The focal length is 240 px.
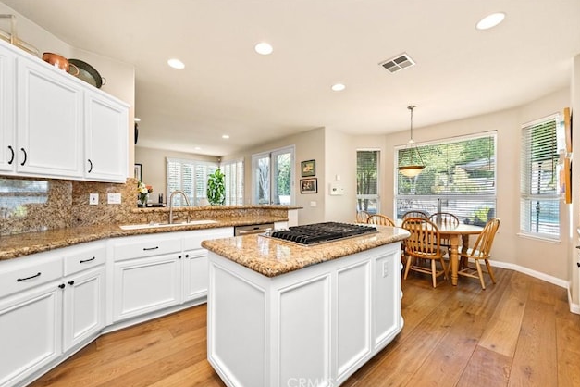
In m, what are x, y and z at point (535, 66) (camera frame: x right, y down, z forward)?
(2.54, -1.31, 2.51)

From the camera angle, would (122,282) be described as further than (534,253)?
No

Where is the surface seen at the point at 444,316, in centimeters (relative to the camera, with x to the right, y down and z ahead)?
(151, 120, 237)

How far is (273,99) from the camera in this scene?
3.40 meters

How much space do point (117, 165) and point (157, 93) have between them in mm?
1382

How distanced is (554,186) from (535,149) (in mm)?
594

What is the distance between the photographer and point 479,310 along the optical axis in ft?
8.15

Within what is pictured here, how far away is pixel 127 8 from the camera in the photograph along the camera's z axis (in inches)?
69.3

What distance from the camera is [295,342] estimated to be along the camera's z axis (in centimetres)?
118

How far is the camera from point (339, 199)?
16.6ft

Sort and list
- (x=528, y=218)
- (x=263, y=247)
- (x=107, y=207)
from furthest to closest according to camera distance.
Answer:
(x=528, y=218)
(x=107, y=207)
(x=263, y=247)

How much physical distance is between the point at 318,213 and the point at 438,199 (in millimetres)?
2281

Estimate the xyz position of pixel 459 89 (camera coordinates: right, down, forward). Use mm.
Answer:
(2126, -1306, 3046)

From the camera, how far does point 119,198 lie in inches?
98.7

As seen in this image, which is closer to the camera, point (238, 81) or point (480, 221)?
point (238, 81)

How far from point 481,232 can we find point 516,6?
2.47 m

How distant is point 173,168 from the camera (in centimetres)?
743

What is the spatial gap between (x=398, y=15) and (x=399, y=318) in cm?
234

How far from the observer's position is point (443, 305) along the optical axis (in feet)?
8.55

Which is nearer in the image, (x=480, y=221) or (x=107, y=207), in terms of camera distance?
(x=107, y=207)

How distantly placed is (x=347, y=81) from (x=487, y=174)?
3096 millimetres

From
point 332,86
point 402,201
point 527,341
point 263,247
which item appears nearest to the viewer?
point 263,247

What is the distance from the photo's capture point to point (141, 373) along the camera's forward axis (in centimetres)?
159
